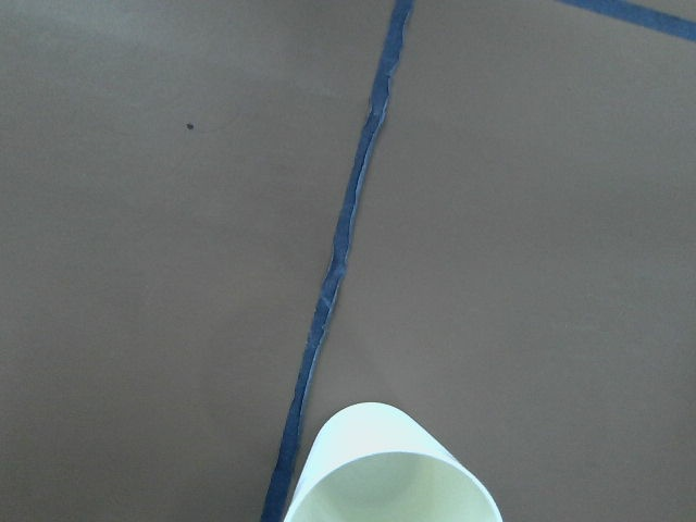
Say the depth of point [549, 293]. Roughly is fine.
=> about 0.25 metres
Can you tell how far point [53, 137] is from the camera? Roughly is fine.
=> about 0.24 metres
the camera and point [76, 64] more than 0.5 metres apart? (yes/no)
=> no
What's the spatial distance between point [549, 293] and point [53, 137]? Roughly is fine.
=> about 0.25 metres
